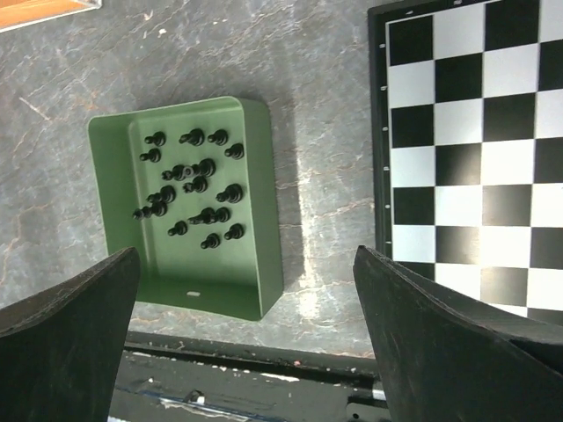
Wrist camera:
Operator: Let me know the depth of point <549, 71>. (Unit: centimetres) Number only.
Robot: 26.6
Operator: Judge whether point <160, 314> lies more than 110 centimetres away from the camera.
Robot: no
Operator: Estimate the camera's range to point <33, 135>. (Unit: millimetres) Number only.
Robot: 491
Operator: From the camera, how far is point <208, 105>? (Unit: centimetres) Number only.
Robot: 36.5
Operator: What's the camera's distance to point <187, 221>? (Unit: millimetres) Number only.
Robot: 421
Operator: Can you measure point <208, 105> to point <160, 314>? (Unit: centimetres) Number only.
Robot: 27.0
